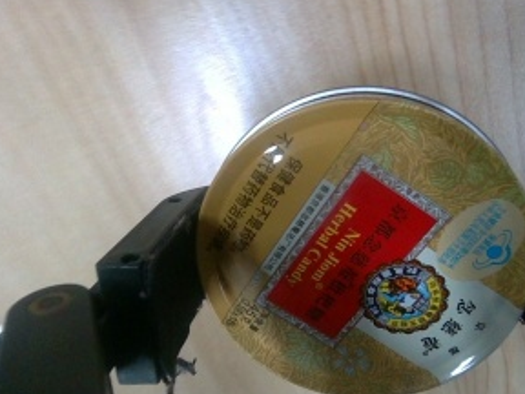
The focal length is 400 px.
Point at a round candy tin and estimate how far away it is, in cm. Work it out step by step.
Pixel: (367, 241)
Edge pixels: (252, 130), (480, 358)
Span in pixels = √((480 − 252)² + (358 − 130)²) = 322 px
True span ≈ 6.5 cm
Distance from the camera = focal length × true span / span in pixels = 400 × 6.5 / 322 = 8.1 cm
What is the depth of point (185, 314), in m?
0.08
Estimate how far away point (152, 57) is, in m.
0.12
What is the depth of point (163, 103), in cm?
11.9
